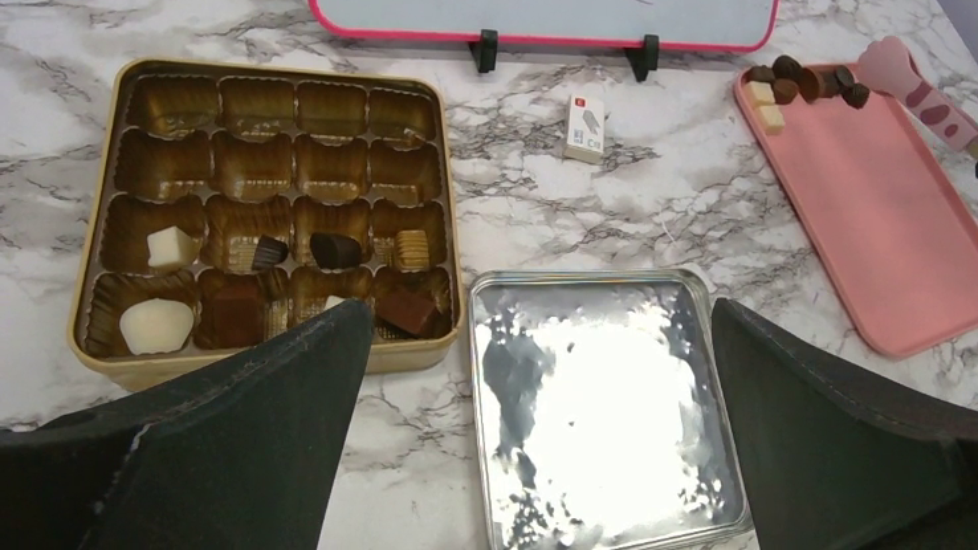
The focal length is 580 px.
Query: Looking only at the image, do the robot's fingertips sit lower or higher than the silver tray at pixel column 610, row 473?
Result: The robot's fingertips are higher in the image.
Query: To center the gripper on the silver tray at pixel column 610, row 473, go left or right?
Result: Hmm, right.
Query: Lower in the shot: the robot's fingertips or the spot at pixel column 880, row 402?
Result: The spot at pixel column 880, row 402 is lower in the shot.
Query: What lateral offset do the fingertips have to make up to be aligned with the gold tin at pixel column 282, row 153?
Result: Roughly 164 millimetres to the left.
